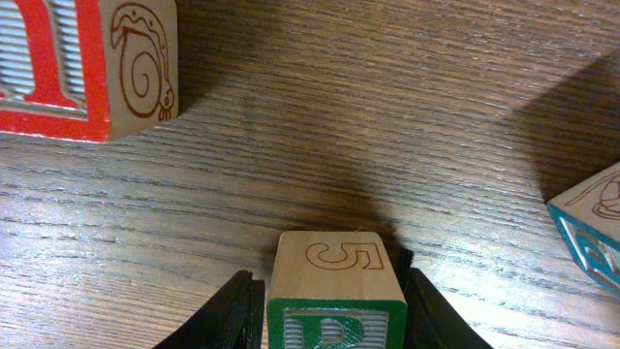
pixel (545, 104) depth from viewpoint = 8.3 centimeters
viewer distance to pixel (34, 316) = 10.8 centimeters
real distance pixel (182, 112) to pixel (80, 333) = 9.0 centimeters
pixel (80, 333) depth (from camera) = 11.0 centimeters
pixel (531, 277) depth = 9.9 centimeters
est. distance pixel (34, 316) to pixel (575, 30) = 18.5 centimeters
